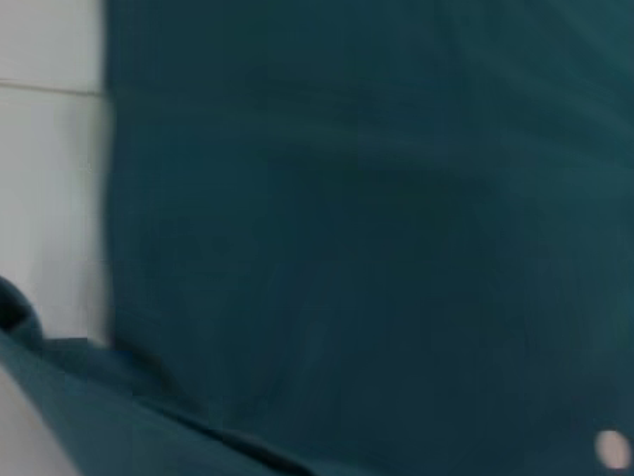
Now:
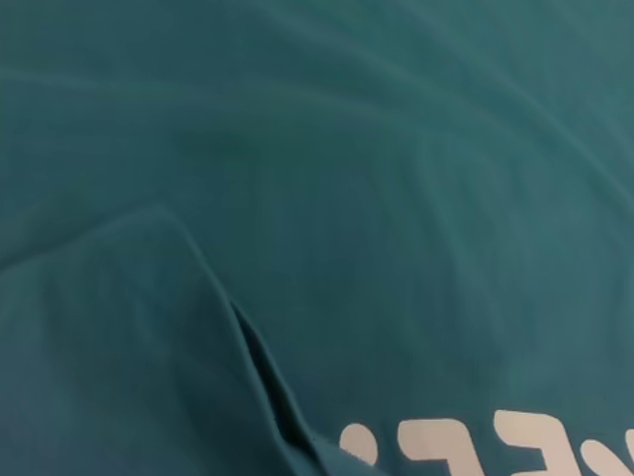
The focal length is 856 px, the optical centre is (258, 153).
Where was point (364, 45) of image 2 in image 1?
[584, 100]
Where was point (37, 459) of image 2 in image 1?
[388, 436]
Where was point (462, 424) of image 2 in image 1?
out of view
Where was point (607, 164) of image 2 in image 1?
out of view
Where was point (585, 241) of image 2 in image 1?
out of view
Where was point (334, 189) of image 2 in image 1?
[574, 229]
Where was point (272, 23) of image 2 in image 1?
[506, 81]
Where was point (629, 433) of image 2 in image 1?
out of view
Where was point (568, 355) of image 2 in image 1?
out of view
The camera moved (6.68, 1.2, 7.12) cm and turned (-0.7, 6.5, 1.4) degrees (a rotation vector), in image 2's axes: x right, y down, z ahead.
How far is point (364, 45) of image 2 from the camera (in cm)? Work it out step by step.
Match in image 1: (584, 100)
Lens distortion: small
With the camera's turn undone = (584, 100) rotated by (0.7, -6.5, -1.4) degrees = (476, 85)
Shift in x = 476 - 364 = 112 px
Pixels from centre = 476 - 258 = 218 px
Depth = (focal length * move right - pixels from centre * move ahead) / shift = (856 * 6.68 - 218 * 7.12) / 112 = (5718.08 - 1552.16) / 112 = 4165.92 / 112 = 37.2 cm
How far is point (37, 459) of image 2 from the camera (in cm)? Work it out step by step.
Match in image 1: (388, 436)
Lens distortion: small
With the camera's turn undone = (388, 436) rotated by (0.7, -6.5, -1.4) degrees = (296, 419)
Shift in x = 296 - 37 = 259 px
Pixels from centre = 296 - 258 = 38 px
Depth = (focal length * move right - pixels from centre * move ahead) / shift = (856 * 6.68 - 38 * 7.12) / 259 = (5718.08 - 270.56) / 259 = 5447.52 / 259 = 21.0 cm
